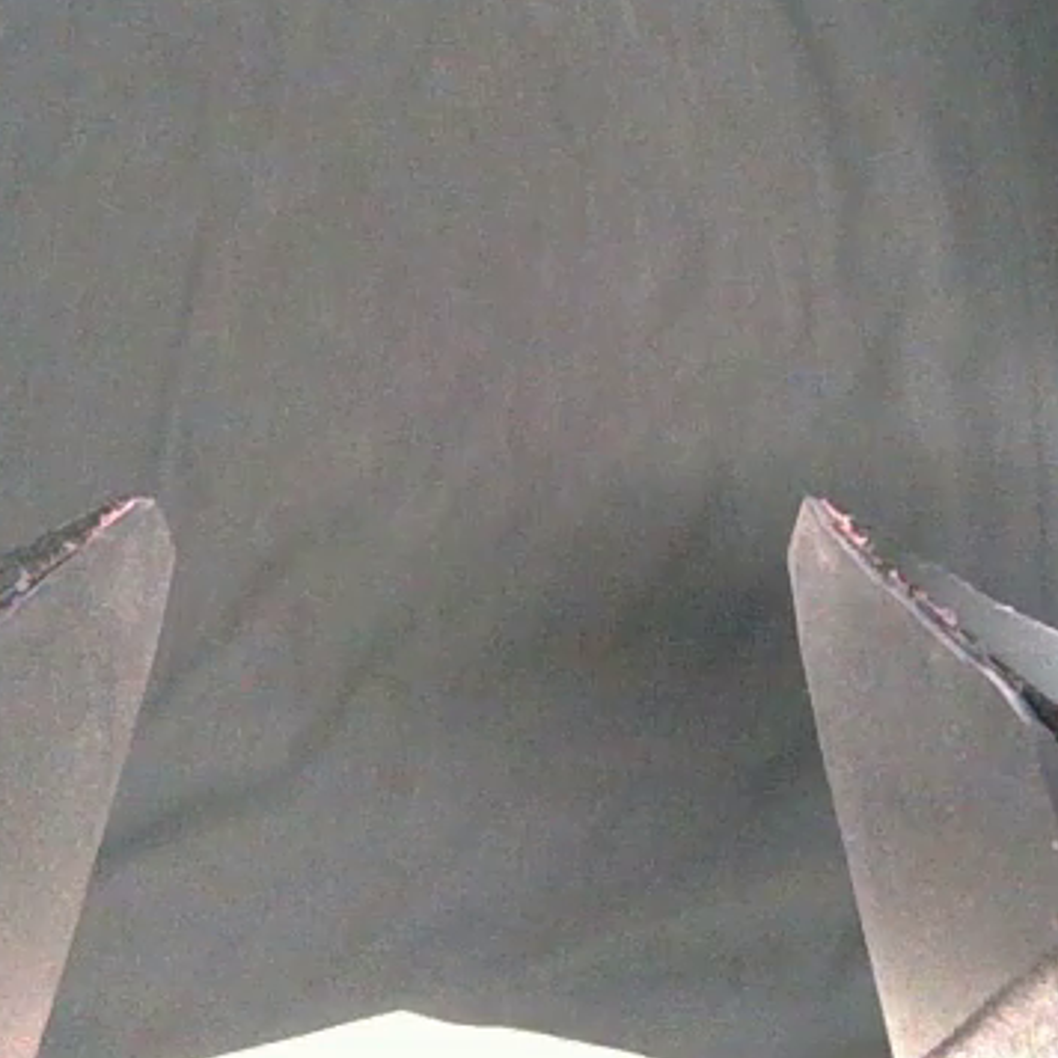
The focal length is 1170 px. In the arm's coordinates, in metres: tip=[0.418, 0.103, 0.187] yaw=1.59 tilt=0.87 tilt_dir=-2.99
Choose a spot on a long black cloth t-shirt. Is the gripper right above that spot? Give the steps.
Long black cloth t-shirt: at (462, 132)
Spot straight below the gripper: (606, 445)
Error right in the image ≈ -0.040 m
Error up in the image ≈ 0.085 m
Image right, in the arm's axes = (cos(yaw), sin(yaw)) = (cos(1.59), sin(1.59)) = (-0.019, 1.000)
Image up, in the arm's axes = (-sin(yaw), cos(yaw)) = (-1.000, -0.019)
Move = error right × image right + error up × image up = -0.040 × (-0.019, 1.000) + 0.085 × (-1.000, -0.019) = (-0.084, -0.042) m
New position = tip + move = (0.418, 0.103) + (-0.084, -0.042) = (0.334, 0.061) m
Length of the move = √((-0.084)² + (-0.042)²) = 0.094 m
Lined up (within 0.02 m)? 0.094 ≥ 0.02, so no
